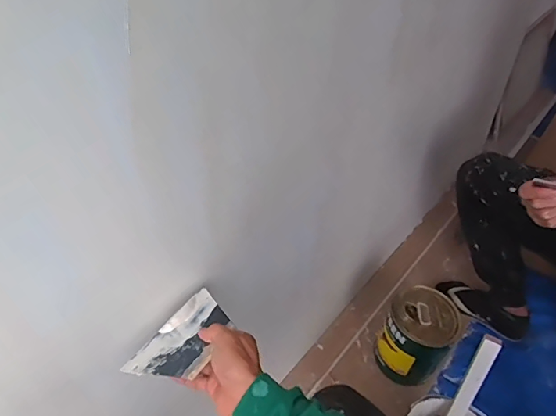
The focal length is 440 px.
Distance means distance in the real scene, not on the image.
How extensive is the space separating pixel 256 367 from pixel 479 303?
37.80 inches

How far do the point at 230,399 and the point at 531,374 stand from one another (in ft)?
3.400

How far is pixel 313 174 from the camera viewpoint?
2.677 feet

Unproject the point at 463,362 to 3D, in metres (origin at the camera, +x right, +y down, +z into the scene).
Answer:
(0.513, 0.427, 1.222)

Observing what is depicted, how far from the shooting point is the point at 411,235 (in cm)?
148.8

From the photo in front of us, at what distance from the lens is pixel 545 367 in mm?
1182

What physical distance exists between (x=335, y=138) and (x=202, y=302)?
379mm

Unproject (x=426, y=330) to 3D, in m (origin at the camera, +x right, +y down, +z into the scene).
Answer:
(0.344, 0.283, 1.021)

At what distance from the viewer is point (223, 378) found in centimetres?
47.4

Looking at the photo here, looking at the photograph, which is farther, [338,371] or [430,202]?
[430,202]

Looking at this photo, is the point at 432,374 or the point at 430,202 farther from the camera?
the point at 430,202

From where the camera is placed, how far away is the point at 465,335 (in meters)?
1.245

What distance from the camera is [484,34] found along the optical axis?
136.7cm

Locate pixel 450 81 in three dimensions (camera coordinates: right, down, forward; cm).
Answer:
(48.7, -35.8, 125.4)

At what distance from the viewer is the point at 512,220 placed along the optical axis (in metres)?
1.056

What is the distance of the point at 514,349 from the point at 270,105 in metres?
1.010

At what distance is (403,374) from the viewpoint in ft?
3.565

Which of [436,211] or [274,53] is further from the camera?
[436,211]

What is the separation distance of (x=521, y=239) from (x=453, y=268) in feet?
1.189

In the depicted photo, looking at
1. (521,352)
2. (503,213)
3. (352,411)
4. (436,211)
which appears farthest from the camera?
(436,211)

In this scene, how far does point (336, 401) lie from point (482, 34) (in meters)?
1.191

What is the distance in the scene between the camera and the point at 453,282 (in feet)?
4.568

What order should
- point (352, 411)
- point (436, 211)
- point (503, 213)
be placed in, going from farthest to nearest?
point (436, 211) → point (503, 213) → point (352, 411)
